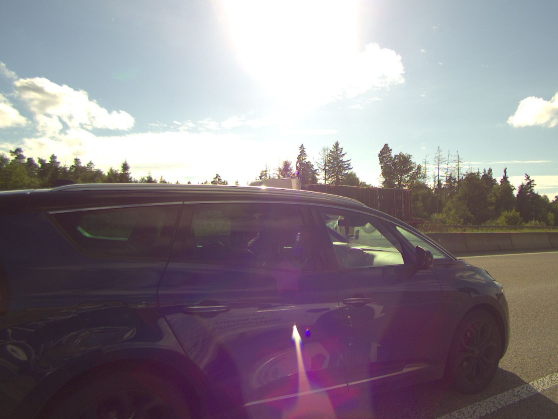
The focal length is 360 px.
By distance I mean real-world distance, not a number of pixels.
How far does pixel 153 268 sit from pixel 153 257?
69 millimetres

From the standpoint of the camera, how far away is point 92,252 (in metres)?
2.68

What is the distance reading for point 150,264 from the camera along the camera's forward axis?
1815 millimetres

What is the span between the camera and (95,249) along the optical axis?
2.69m

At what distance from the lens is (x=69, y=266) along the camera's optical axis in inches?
101

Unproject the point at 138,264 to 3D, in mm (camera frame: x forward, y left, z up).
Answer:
(1846, 703, -265)

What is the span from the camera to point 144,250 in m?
1.94

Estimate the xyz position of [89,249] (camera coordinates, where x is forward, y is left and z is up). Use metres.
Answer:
(2.69, 1.37, -0.28)

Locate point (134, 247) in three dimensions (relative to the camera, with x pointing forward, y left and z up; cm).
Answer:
(195, 76, -19)

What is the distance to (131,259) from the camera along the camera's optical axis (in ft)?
6.19

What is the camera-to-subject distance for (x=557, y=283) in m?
7.94

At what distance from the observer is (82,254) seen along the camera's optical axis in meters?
2.60

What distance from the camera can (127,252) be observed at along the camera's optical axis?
1.88 metres
